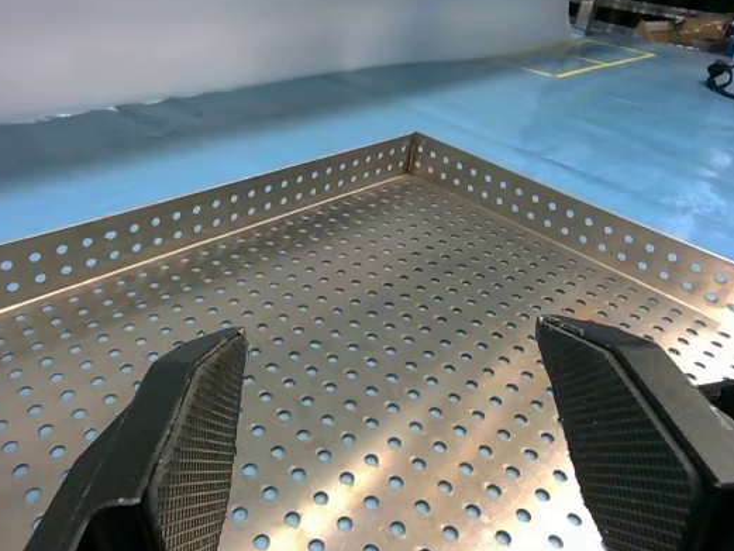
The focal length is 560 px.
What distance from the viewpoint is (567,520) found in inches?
9.33

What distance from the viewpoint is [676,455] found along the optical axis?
2.59 inches

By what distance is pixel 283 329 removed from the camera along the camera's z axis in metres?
0.316

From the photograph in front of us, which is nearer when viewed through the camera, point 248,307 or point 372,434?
point 372,434

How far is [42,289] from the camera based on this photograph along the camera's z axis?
31.6 centimetres

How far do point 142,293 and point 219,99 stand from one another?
402 mm

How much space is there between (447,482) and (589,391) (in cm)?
17.3

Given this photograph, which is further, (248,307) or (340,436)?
(248,307)

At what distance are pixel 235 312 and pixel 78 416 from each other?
10.3 cm

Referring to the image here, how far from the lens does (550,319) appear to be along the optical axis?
0.351 ft

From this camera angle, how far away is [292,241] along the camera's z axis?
39.4 cm

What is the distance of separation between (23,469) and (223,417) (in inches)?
7.50

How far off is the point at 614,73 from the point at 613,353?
3.670ft

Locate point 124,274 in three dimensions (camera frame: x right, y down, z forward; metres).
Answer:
(-0.154, -0.001, 0.342)

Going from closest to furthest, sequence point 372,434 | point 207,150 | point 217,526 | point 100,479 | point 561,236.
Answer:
point 100,479, point 217,526, point 372,434, point 561,236, point 207,150

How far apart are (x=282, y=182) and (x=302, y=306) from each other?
12.1cm

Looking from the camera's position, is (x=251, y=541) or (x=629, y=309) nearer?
(x=251, y=541)

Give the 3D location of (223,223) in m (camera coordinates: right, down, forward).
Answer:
(-0.103, -0.037, 0.389)

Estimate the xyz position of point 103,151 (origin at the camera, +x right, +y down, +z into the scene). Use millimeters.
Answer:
(-250, -118, 507)

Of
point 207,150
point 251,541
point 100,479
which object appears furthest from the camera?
point 207,150

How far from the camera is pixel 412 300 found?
0.354m

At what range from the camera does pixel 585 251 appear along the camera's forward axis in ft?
1.389

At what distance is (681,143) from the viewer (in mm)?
727
